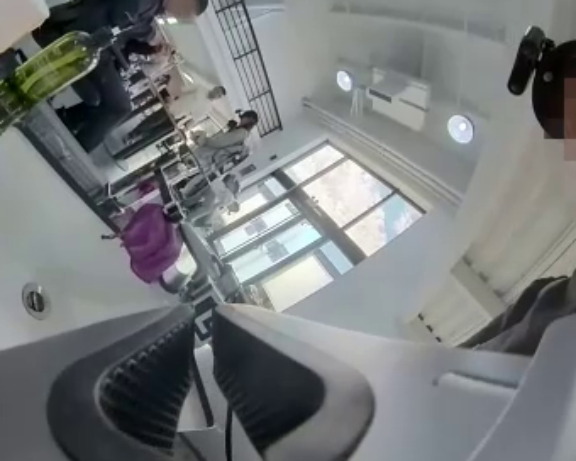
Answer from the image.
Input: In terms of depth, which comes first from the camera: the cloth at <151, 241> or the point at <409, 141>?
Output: The cloth at <151, 241>.
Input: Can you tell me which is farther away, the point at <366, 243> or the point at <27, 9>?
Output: The point at <366, 243>.
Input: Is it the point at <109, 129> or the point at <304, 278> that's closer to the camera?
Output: The point at <109, 129>.
